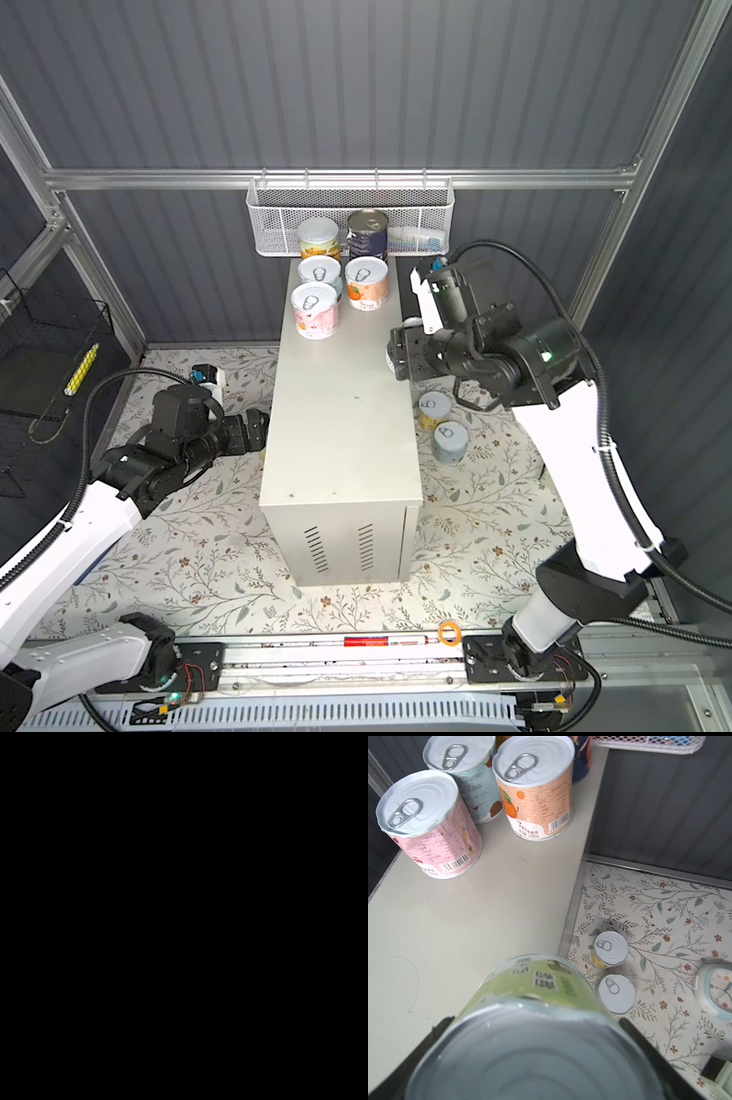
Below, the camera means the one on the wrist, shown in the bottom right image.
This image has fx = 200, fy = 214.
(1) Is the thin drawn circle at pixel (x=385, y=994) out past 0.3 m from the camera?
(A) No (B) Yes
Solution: (A)
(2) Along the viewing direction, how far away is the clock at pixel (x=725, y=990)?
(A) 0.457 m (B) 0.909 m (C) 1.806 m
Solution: (A)
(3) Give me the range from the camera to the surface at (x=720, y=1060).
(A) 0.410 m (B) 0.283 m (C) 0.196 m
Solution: (A)
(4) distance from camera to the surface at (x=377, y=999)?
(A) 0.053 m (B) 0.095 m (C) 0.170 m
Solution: (C)
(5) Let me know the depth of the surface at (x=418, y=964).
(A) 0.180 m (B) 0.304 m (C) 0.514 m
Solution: (A)
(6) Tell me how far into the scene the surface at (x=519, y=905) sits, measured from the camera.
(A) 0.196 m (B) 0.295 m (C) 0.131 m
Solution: (A)
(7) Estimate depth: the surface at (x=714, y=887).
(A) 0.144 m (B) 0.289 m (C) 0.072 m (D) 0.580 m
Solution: (D)
